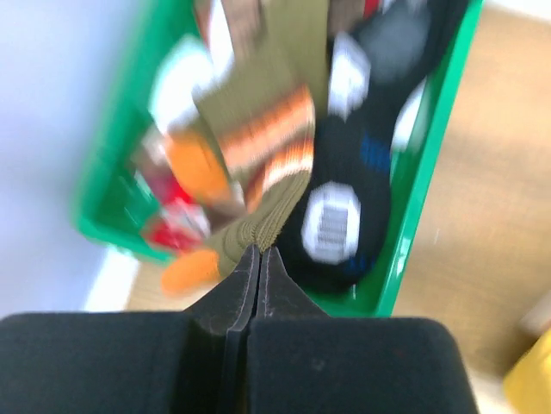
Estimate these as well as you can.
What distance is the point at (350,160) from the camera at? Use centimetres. 27 cm.
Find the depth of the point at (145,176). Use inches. 12 in.
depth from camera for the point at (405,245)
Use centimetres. 25 cm.
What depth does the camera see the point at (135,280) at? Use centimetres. 33 cm.
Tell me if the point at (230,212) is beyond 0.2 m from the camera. Yes.
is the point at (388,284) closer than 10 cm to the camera No.
